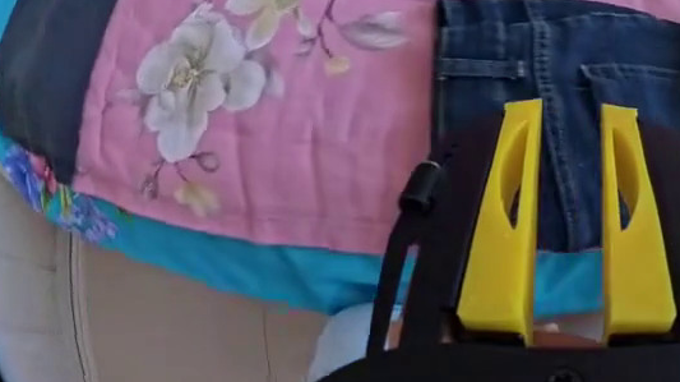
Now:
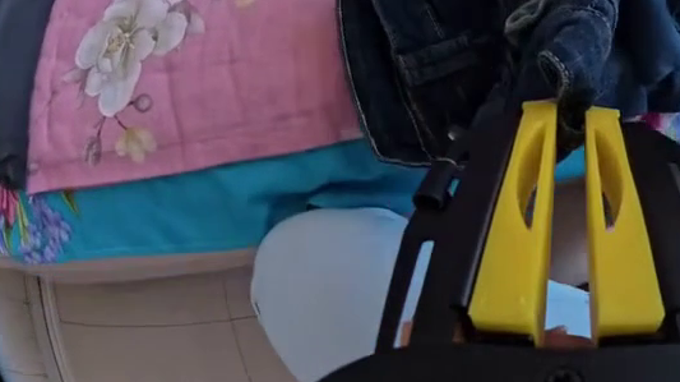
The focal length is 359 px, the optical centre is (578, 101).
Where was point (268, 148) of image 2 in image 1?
[344, 246]
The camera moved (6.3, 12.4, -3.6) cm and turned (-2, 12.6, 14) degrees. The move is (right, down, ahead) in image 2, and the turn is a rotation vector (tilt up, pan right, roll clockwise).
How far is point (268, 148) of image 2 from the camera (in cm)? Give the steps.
Same point in image 1: (344, 246)
Lens distortion: too large to triangulate
Estimated depth: about 24.9 cm
